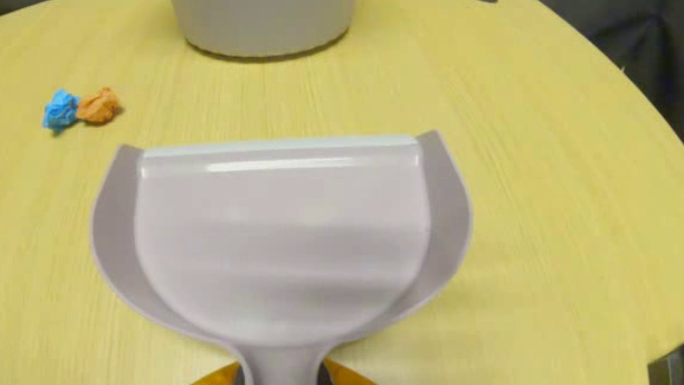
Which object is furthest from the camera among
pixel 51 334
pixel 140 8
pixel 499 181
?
pixel 140 8

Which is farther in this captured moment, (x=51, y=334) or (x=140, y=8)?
(x=140, y=8)

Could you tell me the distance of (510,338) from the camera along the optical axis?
0.188 m

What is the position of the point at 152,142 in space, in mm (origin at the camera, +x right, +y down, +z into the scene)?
(-134, -44, 255)

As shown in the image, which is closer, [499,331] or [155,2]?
[499,331]

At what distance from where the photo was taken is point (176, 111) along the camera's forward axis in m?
0.277

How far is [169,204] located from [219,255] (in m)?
0.048

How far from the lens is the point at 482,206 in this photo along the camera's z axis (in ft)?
0.796

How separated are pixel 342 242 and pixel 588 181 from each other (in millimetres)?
215

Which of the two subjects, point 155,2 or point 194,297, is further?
point 155,2

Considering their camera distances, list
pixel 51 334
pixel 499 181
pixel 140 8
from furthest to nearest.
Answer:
pixel 140 8 → pixel 499 181 → pixel 51 334

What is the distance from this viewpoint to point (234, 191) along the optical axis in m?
0.214

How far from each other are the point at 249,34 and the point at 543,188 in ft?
0.874

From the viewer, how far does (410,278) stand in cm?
18.9

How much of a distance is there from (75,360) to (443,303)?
0.205m

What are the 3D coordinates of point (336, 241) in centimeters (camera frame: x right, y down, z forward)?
(-0.2, 2.8, 20.0)

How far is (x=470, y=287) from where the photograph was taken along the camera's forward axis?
20.6cm

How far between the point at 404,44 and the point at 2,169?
1.269ft

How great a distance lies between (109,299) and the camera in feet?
0.589

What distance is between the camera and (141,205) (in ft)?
0.660

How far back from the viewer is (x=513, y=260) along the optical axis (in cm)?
22.0

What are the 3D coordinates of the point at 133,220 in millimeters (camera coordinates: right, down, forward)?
(-114, 16, 192)

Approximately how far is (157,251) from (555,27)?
22.69 inches
